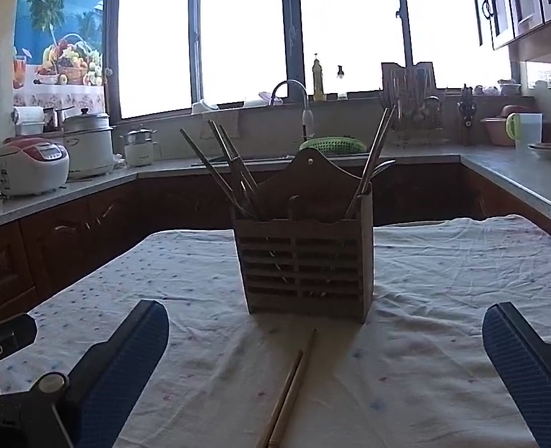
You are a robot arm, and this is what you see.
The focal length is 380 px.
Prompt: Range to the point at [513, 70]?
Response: 1.60 m

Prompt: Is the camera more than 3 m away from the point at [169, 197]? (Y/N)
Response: N

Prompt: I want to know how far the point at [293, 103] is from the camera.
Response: 1.89 m

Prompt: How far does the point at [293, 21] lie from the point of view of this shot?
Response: 1.93 m

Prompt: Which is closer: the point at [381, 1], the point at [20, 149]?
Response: the point at [20, 149]

